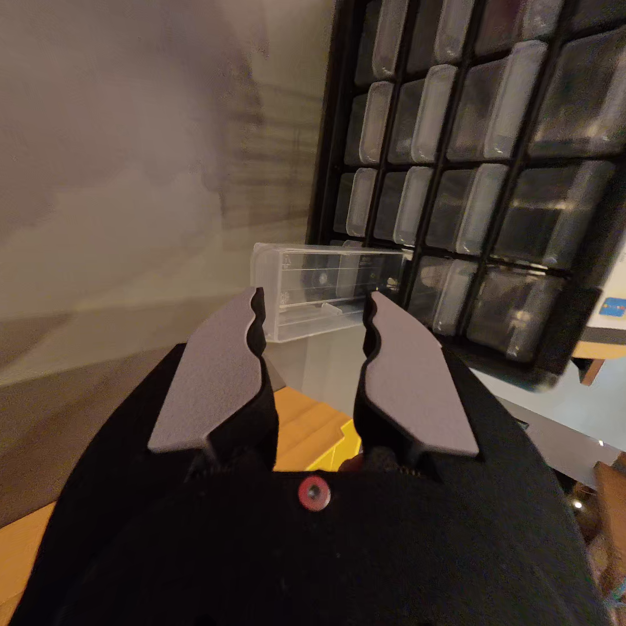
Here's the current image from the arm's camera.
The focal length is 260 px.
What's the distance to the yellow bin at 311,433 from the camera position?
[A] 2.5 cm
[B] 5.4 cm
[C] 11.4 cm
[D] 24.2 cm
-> D
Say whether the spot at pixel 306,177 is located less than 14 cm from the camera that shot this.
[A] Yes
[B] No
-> B
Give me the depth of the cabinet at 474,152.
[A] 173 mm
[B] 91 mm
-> A
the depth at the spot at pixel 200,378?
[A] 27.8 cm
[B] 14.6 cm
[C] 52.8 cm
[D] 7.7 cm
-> D
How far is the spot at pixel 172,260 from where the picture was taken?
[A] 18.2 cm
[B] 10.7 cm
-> A
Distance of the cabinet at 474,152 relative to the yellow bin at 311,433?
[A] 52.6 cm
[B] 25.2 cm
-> B
